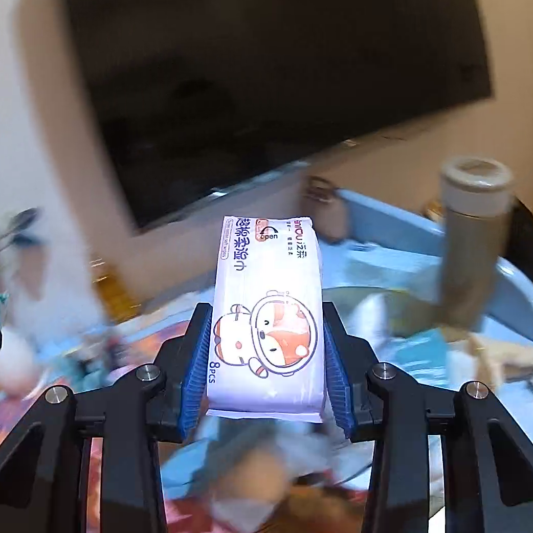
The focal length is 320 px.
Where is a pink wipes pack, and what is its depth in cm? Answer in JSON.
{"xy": [264, 370], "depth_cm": 9.4}
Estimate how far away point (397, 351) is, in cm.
26.2
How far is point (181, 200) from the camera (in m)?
0.398
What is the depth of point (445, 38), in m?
0.519
